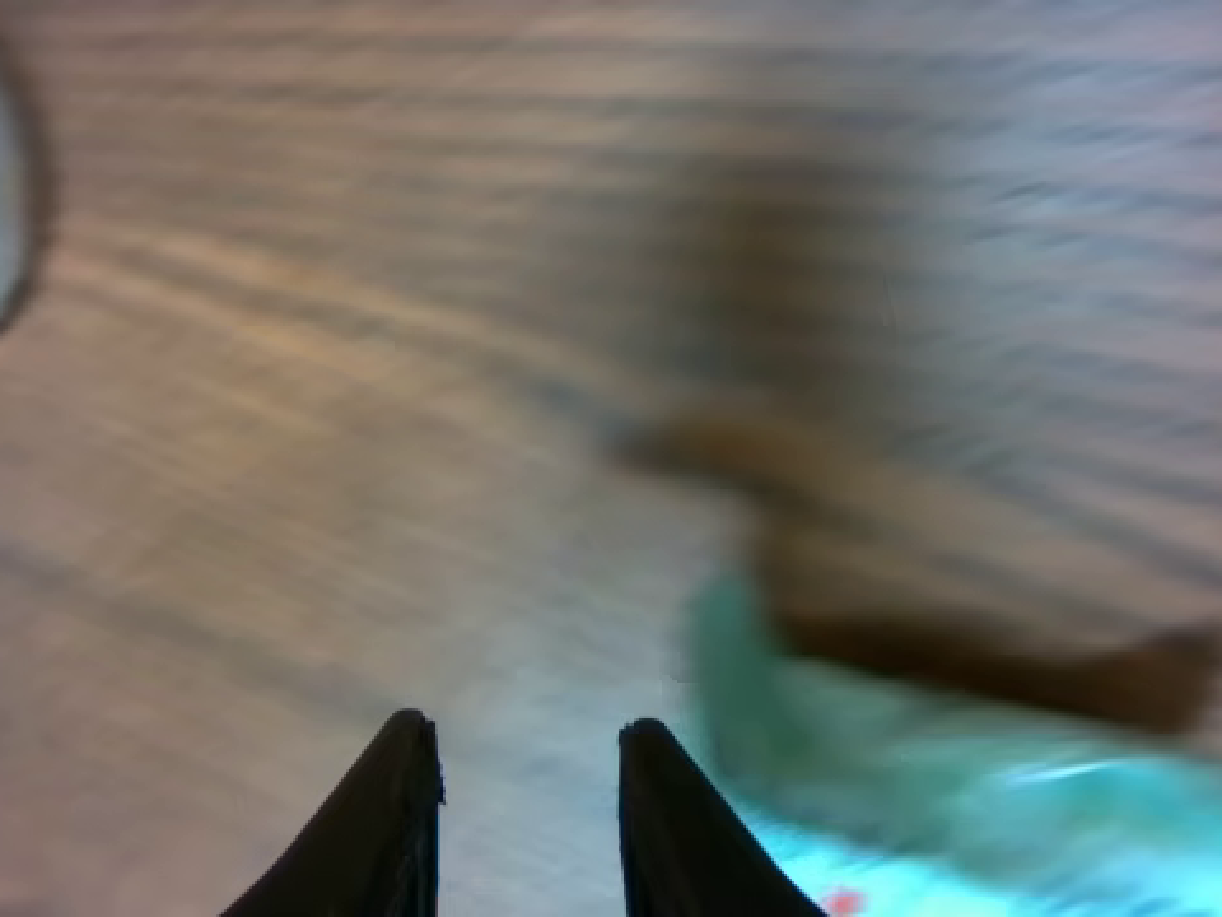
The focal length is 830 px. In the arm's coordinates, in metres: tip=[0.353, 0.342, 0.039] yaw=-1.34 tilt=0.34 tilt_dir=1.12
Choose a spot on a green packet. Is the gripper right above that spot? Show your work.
Green packet: at (940, 803)
Where the gripper would land: (624, 608)
Offset right in the image ~ 0.049 m
Offset up in the image ~ -0.023 m
Image right, in the arm's axes = (cos(yaw), sin(yaw)) = (cos(-1.34), sin(-1.34)) = (0.229, -0.973)
Image up, in the arm's axes = (-sin(yaw), cos(yaw)) = (0.973, 0.229)
Move = offset right * image right + offset up * image up = 0.049 * (0.229, -0.973) + (-0.023) * (0.973, 0.229) = (-0.011, -0.053) m
New position = tip + move = (0.353, 0.342) + (-0.011, -0.053) = (0.342, 0.289) m
Distance to move = sqrt((-0.011)**2 + (-0.053)**2) = 0.054 m
Lined up (within 0.02 m)? 0.054 >= 0.02, so no
